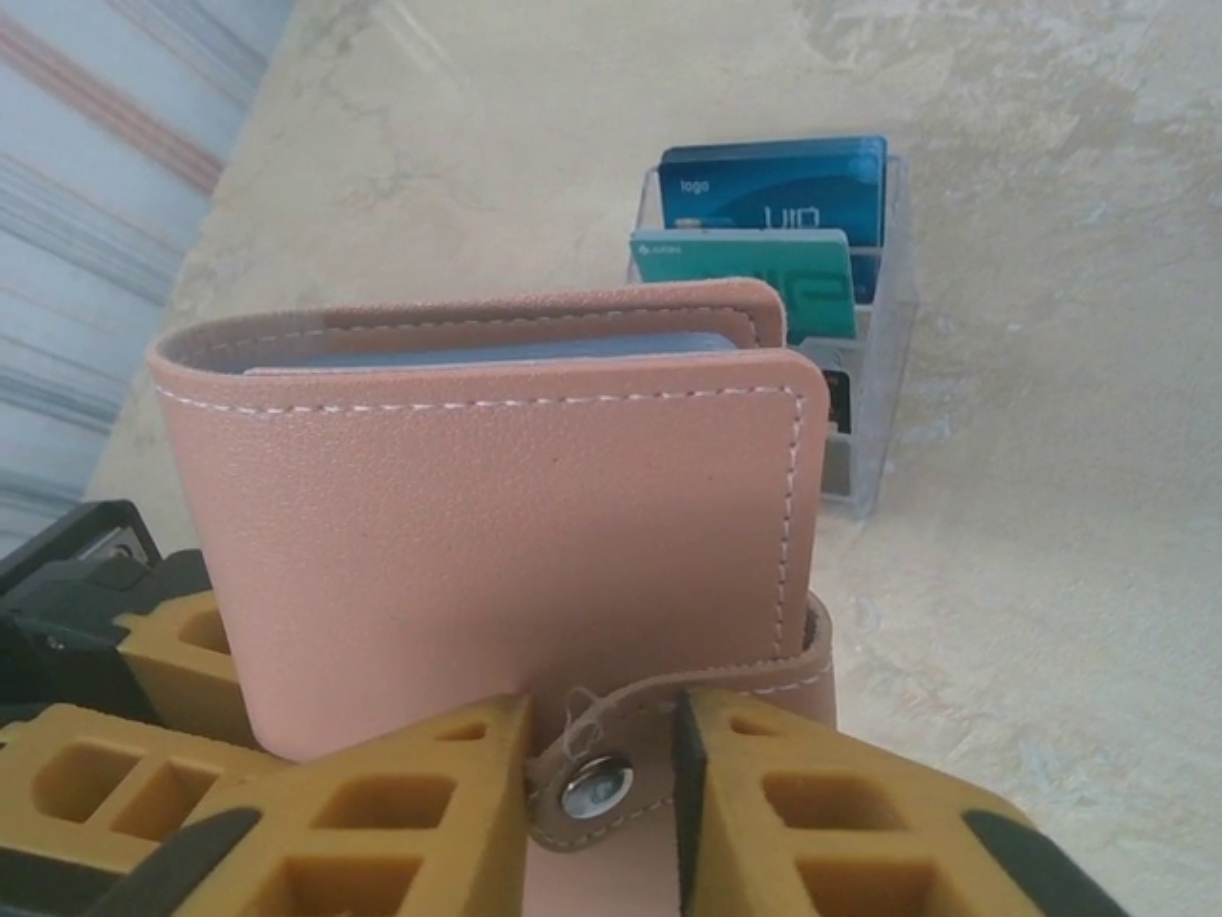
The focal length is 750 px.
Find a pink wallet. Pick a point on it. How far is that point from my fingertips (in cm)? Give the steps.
Where the fingertips would meet: pixel (612, 725), depth ≈ 9.4 cm
Pink wallet: pixel (579, 533), depth ≈ 7.7 cm
Ahead = object depth - fingertip depth = 7.7 - 9.4 = -1.7 cm
Right of the fingertips ≈ -0.3 cm
Down from the fingertips ≈ -2.6 cm
Total distance = √(ahead² + right² + down²) = √((-1.7)² + (-0.3)² + (-2.6)²) = 3.1 cm
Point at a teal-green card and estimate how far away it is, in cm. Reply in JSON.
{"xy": [799, 262], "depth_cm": 27.3}
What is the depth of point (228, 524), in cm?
8.3
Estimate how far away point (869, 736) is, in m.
0.270
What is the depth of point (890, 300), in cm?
27.4
